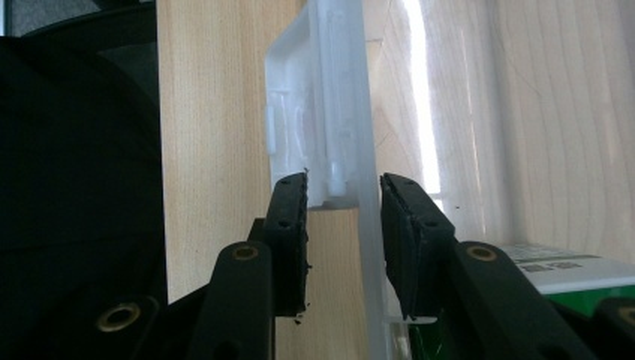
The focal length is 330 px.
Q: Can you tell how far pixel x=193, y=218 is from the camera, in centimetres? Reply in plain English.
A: In camera coordinates, pixel x=193, y=218 has a depth of 18.6 centimetres.
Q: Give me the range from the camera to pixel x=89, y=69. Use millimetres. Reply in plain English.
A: Pixel x=89, y=69 sits 251 millimetres from the camera.
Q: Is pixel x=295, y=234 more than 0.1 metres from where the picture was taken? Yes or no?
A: No
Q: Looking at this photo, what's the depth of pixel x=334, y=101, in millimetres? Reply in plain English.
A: The z-distance from the camera to pixel x=334, y=101 is 71 millimetres.
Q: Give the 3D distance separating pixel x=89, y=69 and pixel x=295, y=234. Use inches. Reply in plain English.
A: Pixel x=89, y=69 and pixel x=295, y=234 are 10.4 inches apart.
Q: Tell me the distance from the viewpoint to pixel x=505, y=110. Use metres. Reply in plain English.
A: Pixel x=505, y=110 is at a depth of 0.173 metres.
